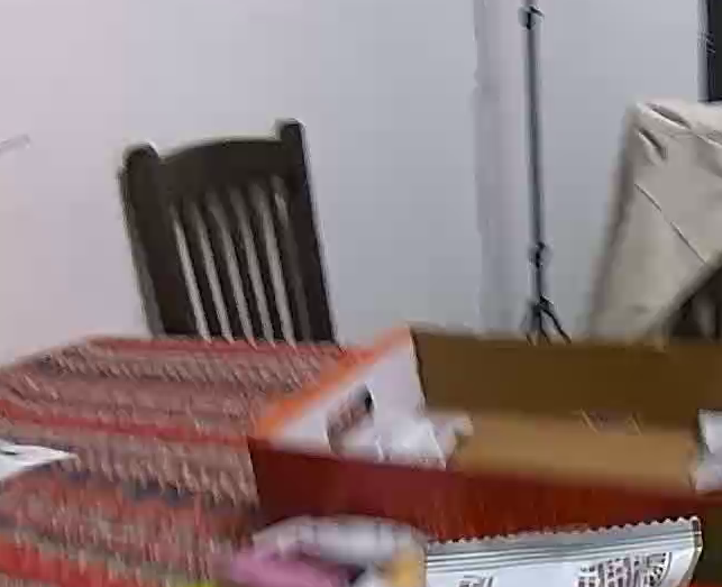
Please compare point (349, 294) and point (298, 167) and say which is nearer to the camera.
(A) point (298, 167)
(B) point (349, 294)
(A) point (298, 167)

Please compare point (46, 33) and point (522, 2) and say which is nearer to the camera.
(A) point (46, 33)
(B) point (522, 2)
(A) point (46, 33)

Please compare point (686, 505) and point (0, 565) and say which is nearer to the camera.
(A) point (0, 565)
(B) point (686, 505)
(B) point (686, 505)

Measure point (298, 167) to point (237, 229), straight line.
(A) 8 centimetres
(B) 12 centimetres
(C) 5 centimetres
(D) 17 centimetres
(D) 17 centimetres

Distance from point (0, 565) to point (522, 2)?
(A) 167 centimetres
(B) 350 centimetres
(A) 167 centimetres

